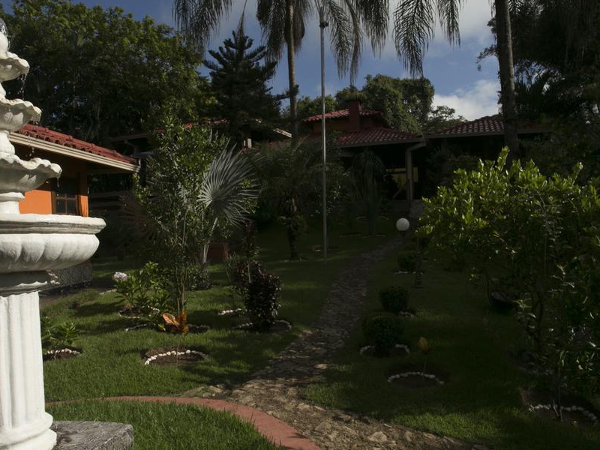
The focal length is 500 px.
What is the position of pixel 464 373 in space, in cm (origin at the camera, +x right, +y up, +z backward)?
(181, -164, -547)

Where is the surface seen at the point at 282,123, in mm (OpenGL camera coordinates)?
(-704, 4080, -20474)

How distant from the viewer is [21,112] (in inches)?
115

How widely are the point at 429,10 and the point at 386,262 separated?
20.6 feet

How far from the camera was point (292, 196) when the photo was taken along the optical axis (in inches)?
588

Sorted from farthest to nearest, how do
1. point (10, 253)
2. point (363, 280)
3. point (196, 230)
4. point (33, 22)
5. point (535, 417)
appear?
1. point (33, 22)
2. point (363, 280)
3. point (196, 230)
4. point (535, 417)
5. point (10, 253)

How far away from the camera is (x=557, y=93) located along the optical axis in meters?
15.0

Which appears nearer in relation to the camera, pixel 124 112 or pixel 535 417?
pixel 535 417

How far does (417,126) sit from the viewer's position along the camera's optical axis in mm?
38521

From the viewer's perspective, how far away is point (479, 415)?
446 cm

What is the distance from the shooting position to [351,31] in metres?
17.5

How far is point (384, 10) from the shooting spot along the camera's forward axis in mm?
14371

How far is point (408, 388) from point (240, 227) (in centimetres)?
624

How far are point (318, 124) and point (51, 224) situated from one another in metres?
25.3

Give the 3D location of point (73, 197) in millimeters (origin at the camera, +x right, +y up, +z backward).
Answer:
(-5192, 620, -11713)

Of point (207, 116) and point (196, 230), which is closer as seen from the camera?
point (196, 230)

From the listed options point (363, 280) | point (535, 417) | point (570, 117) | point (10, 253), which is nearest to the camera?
point (10, 253)

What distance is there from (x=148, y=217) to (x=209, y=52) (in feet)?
44.9

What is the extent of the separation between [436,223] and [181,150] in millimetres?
3922

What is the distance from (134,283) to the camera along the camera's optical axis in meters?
7.45

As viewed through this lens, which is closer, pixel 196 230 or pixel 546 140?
pixel 196 230

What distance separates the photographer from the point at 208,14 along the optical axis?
16.7 meters

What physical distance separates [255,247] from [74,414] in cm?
714
